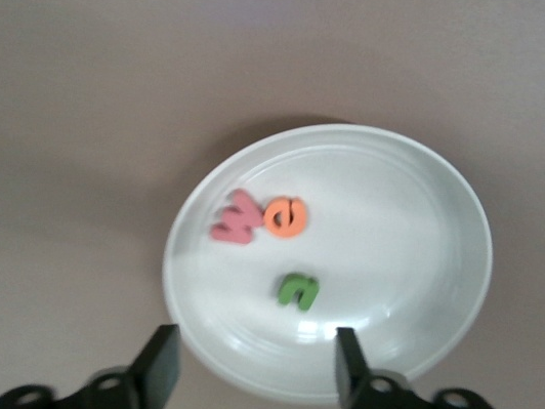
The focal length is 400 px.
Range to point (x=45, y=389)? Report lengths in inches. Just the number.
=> 4.4
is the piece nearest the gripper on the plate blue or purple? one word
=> Green.
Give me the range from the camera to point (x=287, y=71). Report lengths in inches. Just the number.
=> 8.5
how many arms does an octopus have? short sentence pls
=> An octopus has eight arms.
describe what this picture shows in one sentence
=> A wrist or gripper camera view of a white plate on a plain beige-grey surface, with three small colored letter-like pieces on it and black gripper fingers at the bottom edge.
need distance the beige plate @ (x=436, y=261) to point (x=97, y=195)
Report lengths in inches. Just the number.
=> 8.6
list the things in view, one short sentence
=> There's a round white plate, pink, orange and green letter-shaped pieces, and two black gripper fingers.
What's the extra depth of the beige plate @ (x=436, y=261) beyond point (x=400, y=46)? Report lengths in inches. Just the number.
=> 1.7
